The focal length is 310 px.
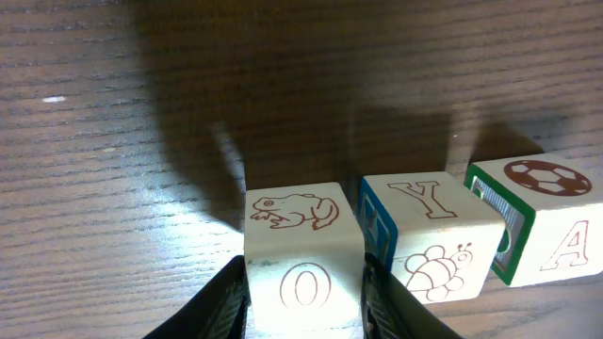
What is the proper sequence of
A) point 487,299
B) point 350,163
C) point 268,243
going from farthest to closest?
point 487,299
point 350,163
point 268,243

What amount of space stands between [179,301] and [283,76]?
9.5cm

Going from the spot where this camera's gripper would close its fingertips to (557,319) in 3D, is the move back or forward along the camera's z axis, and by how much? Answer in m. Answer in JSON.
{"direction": "forward", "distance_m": 0.065}

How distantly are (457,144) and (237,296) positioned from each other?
8.5 centimetres

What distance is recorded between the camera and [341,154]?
0.325 feet

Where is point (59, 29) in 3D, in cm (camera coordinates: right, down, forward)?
(-5.8, -3.4, 7.4)

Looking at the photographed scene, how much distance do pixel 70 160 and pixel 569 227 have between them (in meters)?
0.143

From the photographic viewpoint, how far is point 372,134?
0.097 meters

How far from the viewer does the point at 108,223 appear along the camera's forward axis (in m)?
0.100

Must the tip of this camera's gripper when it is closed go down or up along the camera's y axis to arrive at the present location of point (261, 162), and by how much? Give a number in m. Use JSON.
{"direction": "up", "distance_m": 0.037}

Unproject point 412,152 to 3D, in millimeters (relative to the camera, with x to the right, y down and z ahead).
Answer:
(38, -5, 102)

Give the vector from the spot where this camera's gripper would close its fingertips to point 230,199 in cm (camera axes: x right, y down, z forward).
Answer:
(-2.2, -2.5, 0.7)

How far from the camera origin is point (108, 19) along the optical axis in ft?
0.243

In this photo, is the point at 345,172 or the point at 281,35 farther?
the point at 345,172

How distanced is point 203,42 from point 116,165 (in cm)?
4.5

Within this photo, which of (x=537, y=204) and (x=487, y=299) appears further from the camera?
(x=487, y=299)

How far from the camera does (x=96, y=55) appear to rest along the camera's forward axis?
3.05 inches

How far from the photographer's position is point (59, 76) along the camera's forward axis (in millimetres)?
78

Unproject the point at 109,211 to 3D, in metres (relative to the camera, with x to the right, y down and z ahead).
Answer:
(-0.061, 0.014, 0.097)

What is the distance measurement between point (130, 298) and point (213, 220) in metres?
0.048

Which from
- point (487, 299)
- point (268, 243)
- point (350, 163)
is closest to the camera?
point (268, 243)

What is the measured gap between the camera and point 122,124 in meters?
0.086

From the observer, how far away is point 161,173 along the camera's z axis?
94 millimetres

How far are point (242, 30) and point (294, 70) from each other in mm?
17

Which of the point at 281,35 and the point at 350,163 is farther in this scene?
the point at 350,163

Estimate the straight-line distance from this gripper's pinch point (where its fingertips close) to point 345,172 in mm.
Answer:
38

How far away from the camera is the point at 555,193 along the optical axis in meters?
0.087
